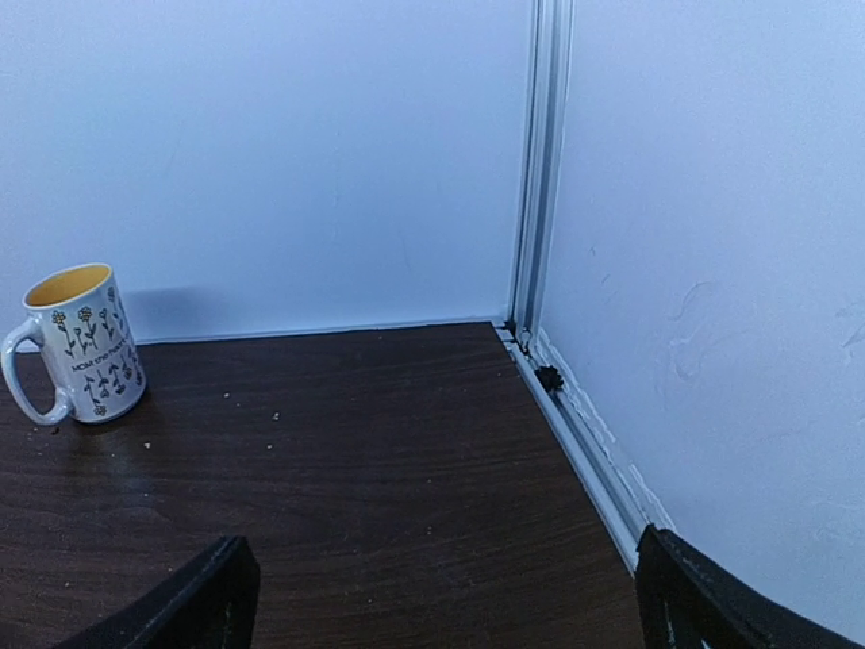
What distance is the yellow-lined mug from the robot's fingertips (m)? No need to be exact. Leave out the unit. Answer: 0.34
